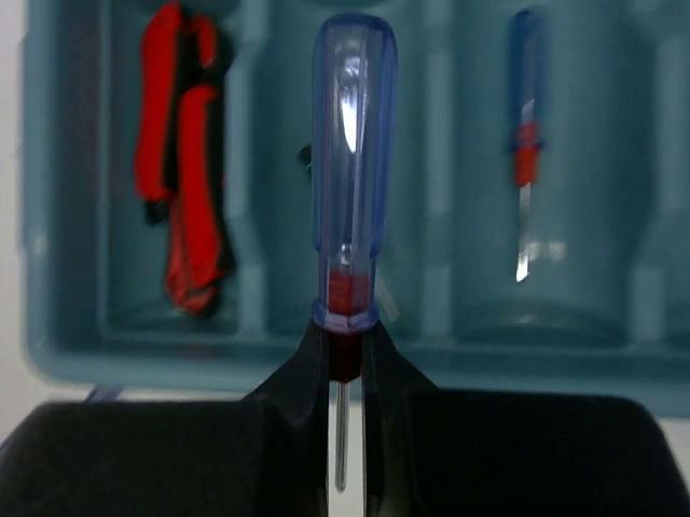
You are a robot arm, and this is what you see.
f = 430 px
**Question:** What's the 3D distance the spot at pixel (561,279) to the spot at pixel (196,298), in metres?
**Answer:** ~0.257 metres

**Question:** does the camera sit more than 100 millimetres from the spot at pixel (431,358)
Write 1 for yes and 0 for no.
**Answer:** 1

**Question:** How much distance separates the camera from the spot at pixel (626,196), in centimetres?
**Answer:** ~24.5 centimetres

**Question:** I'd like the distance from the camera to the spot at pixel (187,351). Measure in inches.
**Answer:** ~10.5 inches

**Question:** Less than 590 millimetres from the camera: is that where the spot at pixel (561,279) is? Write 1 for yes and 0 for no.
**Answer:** 1

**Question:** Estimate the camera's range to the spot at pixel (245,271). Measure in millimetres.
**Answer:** ~281 millimetres

